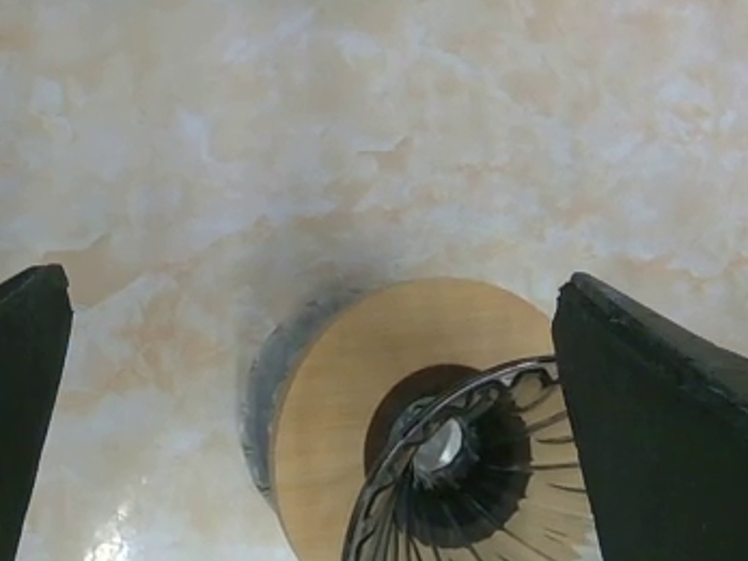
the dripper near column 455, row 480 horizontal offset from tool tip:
right: 2.1 in
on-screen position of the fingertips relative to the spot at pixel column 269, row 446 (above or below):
above
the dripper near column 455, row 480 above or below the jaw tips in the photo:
below
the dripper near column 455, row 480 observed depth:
11.5 in
